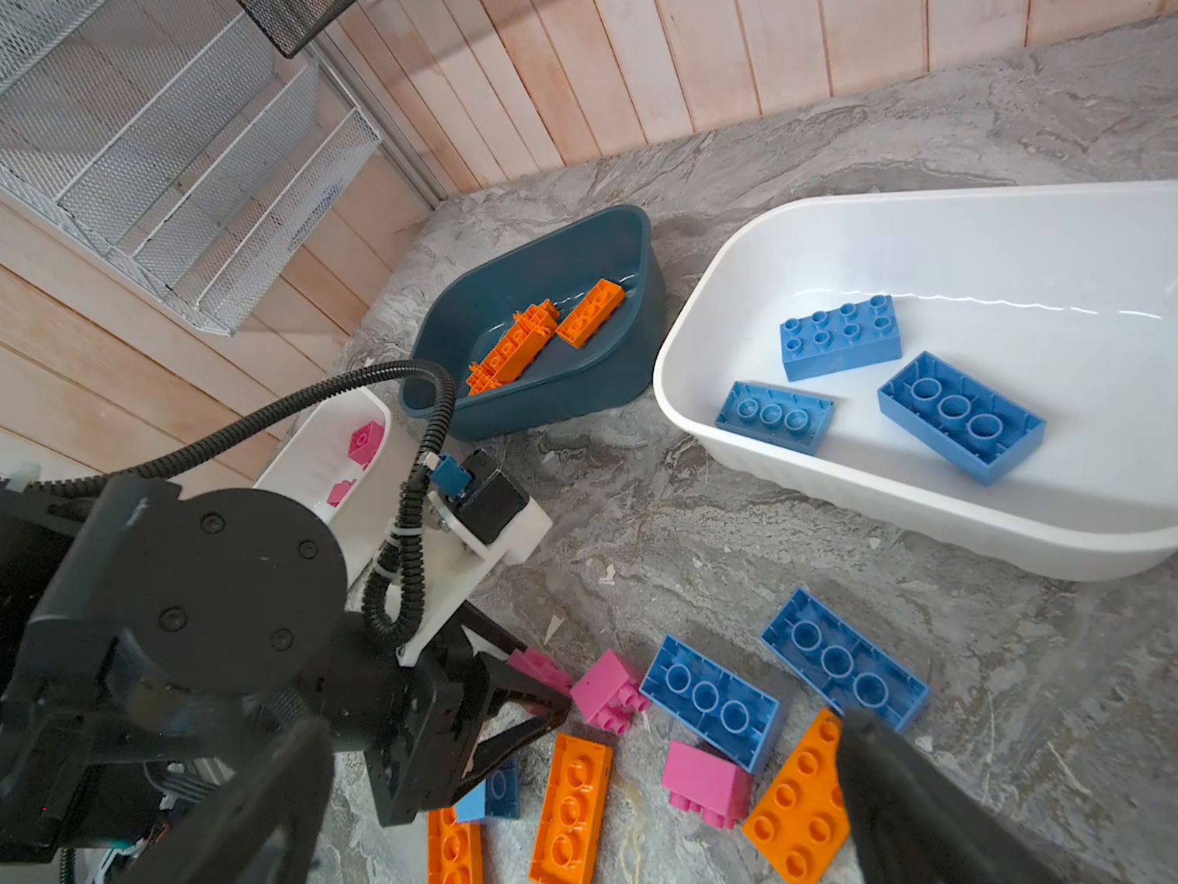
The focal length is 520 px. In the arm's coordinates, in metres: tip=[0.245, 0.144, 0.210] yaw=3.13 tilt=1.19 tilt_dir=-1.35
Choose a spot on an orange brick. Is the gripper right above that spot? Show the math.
Orange brick: at (798, 821)
Spot straight below the gripper: (797, 817)
Gap right in the image ≈ 0.000 m
Gap up in the image ≈ -0.001 m
Image right, in the arm's axes = (cos(yaw), sin(yaw)) = (cos(3.13), sin(3.13)) = (-1.000, 0.012)
Image up, in the arm's axes = (-sin(yaw), cos(yaw)) = (-0.012, -1.000)
Move = gap right × image right + gap up × image up = 0.000 × (-1.000, 0.012) + (-0.001) × (-0.012, -1.000) = (0.000, 0.001) m
New position = tip + move = (0.245, 0.144) + (0.000, 0.001) = (0.245, 0.145) m
Distance to move = √(0.000² + 0.001²) = 0.001 m
Lined up (within 0.02 m)? 0.001 < 0.02, so yes
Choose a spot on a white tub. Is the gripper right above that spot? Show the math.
White tub: at (1140, 307)
Spot straight below the gripper: (797, 817)
Gap right in the image ≈ 0.208 m
Gap up in the image ≈ 0.180 m
Image right, in the arm's axes = (cos(yaw), sin(yaw)) = (cos(3.13), sin(3.13)) = (-1.000, 0.012)
Image up, in the arm's axes = (-sin(yaw), cos(yaw)) = (-0.012, -1.000)
Move = gap right × image right + gap up × image up = 0.208 × (-1.000, 0.012) + 0.180 × (-0.012, -1.000) = (-0.210, -0.178) m
New position = tip + move = (0.245, 0.144) + (-0.210, -0.178) = (0.035, -0.034) m
Distance to move = √((-0.210)² + (-0.178)²) = 0.275 m
Lined up (within 0.02 m)? 0.275 ≥ 0.02, so no
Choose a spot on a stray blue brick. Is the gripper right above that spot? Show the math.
Stray blue brick: at (974, 426)
Spot straight below the gripper: (797, 817)
Gap right in the image ≈ 0.124 m
Gap up in the image ≈ 0.143 m
Image right, in the arm's axes = (cos(yaw), sin(yaw)) = (cos(3.13), sin(3.13)) = (-1.000, 0.012)
Image up, in the arm's axes = (-sin(yaw), cos(yaw)) = (-0.012, -1.000)
Move = gap right × image right + gap up × image up = 0.124 × (-1.000, 0.012) + 0.143 × (-0.012, -1.000) = (-0.126, -0.142) m
New position = tip + move = (0.245, 0.144) + (-0.126, -0.142) = (0.119, 0.002) m
Distance to move = √((-0.126)² + (-0.142)²) = 0.190 m
Lined up (within 0.02 m)? 0.190 ≥ 0.02, so no
